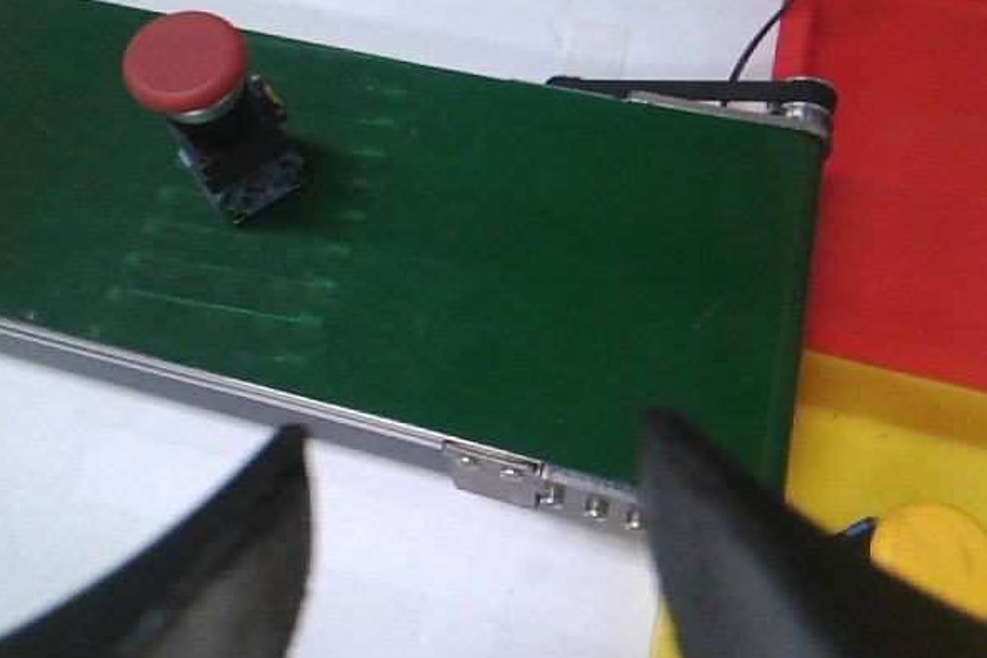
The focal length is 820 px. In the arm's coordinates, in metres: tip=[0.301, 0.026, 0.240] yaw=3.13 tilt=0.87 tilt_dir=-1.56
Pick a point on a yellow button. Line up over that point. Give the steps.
Yellow button: pixel (927, 543)
Going straight down, the gripper lands at: (508, 629)
Gap right in the picture ≈ 0.126 m
Gap up in the picture ≈ 0.015 m
Picture right, in the arm's axes = (cos(yaw), sin(yaw)) = (cos(3.13), sin(3.13)) = (-1.000, 0.012)
Picture up, in the arm's axes = (-sin(yaw), cos(yaw)) = (-0.012, -1.000)
Move = gap right * picture right + gap up * picture up = 0.126 * (-1.000, 0.012) + 0.015 * (-0.012, -1.000) = (-0.126, -0.013) m
Target = tip + move = (0.301, 0.026) + (-0.126, -0.013) = (0.175, 0.013) m
Length of the move = sqrt((-0.126)^2 + (-0.013)^2) = 0.127 m
Lined up before the move (within 0.02 m)? 0.127 >= 0.02, so no
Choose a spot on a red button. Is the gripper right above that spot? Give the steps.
Red button: pixel (185, 59)
Going straight down, the gripper lands at: (508, 629)
Gap right in the picture ≈ -0.091 m
Gap up in the picture ≈ 0.146 m
Picture right, in the arm's axes = (cos(yaw), sin(yaw)) = (cos(3.13), sin(3.13)) = (-1.000, 0.012)
Picture up, in the arm's axes = (-sin(yaw), cos(yaw)) = (-0.012, -1.000)
Move = gap right * picture right + gap up * picture up = -0.091 * (-1.000, 0.012) + 0.146 * (-0.012, -1.000) = (0.089, -0.147) m
Target = tip + move = (0.301, 0.026) + (0.089, -0.147) = (0.390, -0.121) m
Length of the move = sqrt(0.089^2 + (-0.147)^2) = 0.172 m
Lined up (within 0.02 m)? 0.172 >= 0.02, so no
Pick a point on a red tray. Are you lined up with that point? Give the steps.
Red tray: pixel (901, 22)
Going straight down, the gripper lands at: (508, 629)
Gap right in the picture ≈ 0.210 m
Gap up in the picture ≈ 0.278 m
Picture right, in the arm's axes = (cos(yaw), sin(yaw)) = (cos(3.13), sin(3.13)) = (-1.000, 0.012)
Picture up, in the arm's axes = (-sin(yaw), cos(yaw)) = (-0.012, -1.000)
Move = gap right * picture right + gap up * picture up = 0.210 * (-1.000, 0.012) + 0.278 * (-0.012, -1.000) = (-0.213, -0.275) m
Target = tip + move = (0.301, 0.026) + (-0.213, -0.275) = (0.088, -0.249) m
Length of the move = sqrt((-0.213)^2 + (-0.275)^2) = 0.348 m
Lined up (within 0.02 m)? 0.348 >= 0.02, so no
